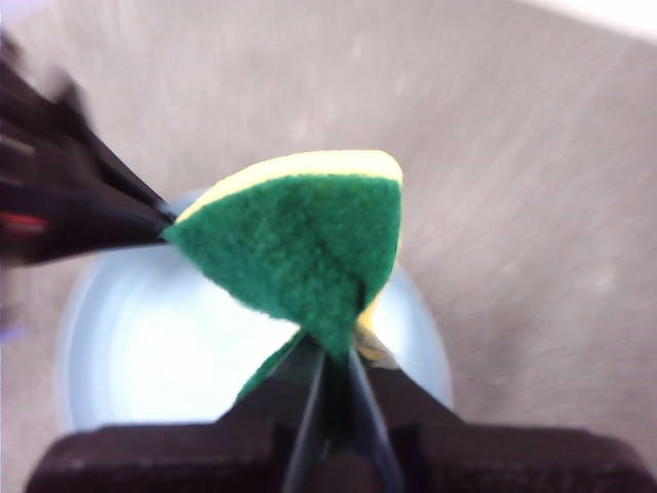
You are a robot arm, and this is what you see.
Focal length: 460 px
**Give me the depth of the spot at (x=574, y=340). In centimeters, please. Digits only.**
35.2

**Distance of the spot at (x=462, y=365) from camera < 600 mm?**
yes

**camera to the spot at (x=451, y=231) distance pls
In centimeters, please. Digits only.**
41.1

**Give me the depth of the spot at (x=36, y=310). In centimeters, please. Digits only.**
39.2

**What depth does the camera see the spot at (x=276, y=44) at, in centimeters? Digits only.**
56.3

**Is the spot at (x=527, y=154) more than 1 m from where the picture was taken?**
no

